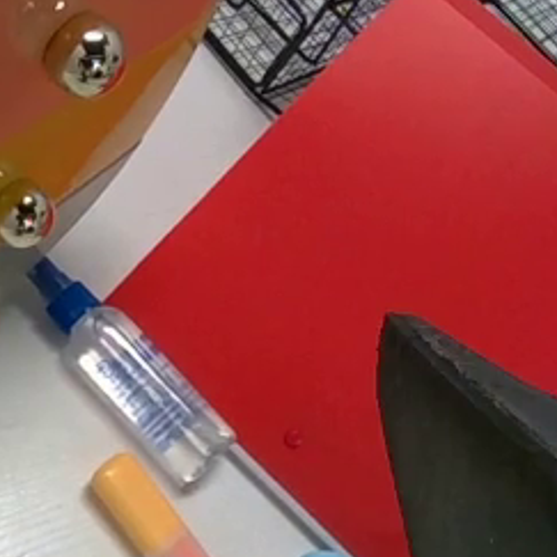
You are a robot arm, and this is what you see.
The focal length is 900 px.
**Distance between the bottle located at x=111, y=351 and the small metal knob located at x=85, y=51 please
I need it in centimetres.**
20.9 centimetres

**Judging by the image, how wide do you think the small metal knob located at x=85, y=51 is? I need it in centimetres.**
2.1 centimetres

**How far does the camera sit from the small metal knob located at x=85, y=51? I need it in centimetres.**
24.4 centimetres

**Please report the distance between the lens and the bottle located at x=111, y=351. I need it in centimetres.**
42.5 centimetres

